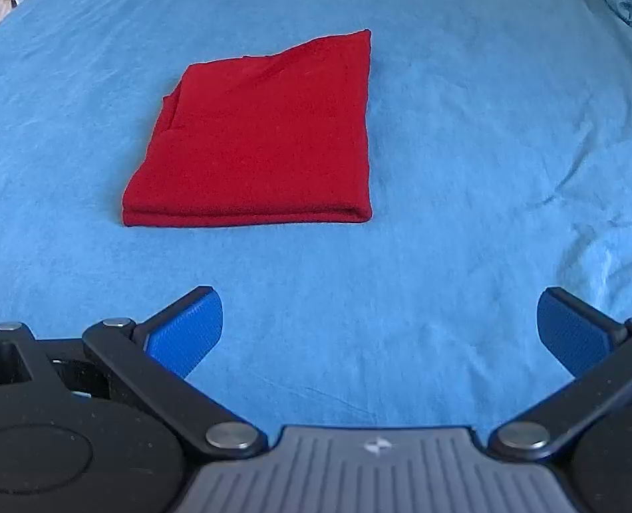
distance camera to pixel (205, 432): 2.6 inches
range to pixel (569, 224): 16.4 inches
depth reading for pixel (403, 316): 15.0 inches
dist pixel (344, 242) to pixel (205, 432): 14.8 inches
farther item, pixel (14, 164) vs pixel (414, 339): pixel (14, 164)
pixel (344, 242) distance from viewpoint: 17.2 inches
pixel (403, 316) to pixel (605, 211) dist: 9.0 inches
